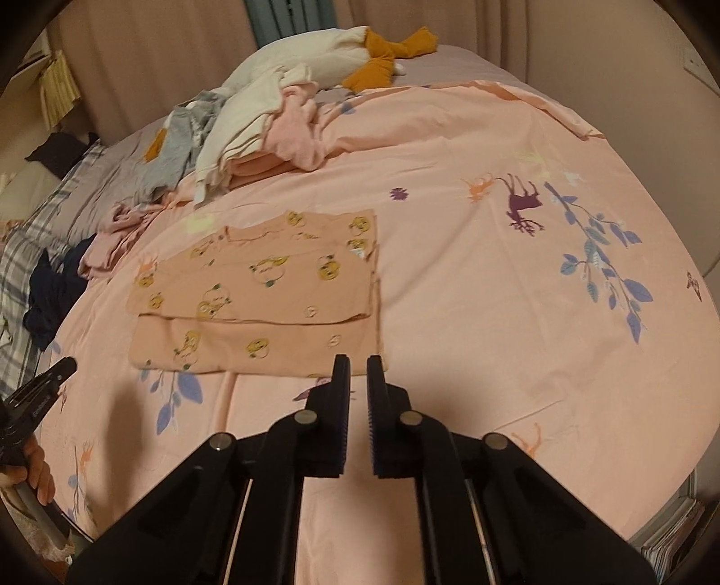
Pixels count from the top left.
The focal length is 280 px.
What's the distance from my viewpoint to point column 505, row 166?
Point column 505, row 166 is at a depth of 37.2 centimetres.
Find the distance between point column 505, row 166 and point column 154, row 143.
The direct distance between point column 505, row 166 and point column 154, row 143 works out to 93.4 centimetres.
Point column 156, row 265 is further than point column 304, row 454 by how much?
The additional distance from the camera to point column 156, row 265, beyond point column 304, row 454, is 33.8 centimetres.
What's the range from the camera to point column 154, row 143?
Looking through the camera, point column 154, row 143 is about 57.8 centimetres away.
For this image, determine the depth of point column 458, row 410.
Point column 458, row 410 appears at a camera distance of 21.2 centimetres.
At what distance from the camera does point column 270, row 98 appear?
The picture puts point column 270, row 98 at a depth of 36.5 centimetres.
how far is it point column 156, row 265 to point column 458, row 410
The straight-line distance between point column 156, row 265 and point column 458, row 410 is 51.6 centimetres.
